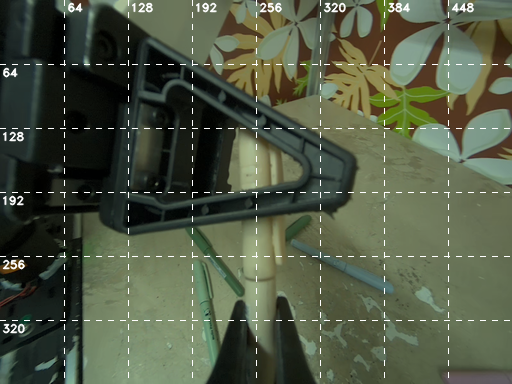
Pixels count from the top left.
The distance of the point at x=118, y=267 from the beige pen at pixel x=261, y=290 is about 301 mm.
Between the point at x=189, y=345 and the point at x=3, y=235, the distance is 233 mm.
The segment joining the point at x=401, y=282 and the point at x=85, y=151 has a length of 351 mm.
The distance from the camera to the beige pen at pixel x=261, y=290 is 91 mm.
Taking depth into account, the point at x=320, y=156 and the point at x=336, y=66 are 756 mm apart.
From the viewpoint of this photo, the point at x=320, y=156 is 67 mm away.
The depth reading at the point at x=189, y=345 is 243 mm.
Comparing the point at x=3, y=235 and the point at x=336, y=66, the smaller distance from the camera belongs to the point at x=3, y=235.
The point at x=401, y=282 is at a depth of 286 mm.
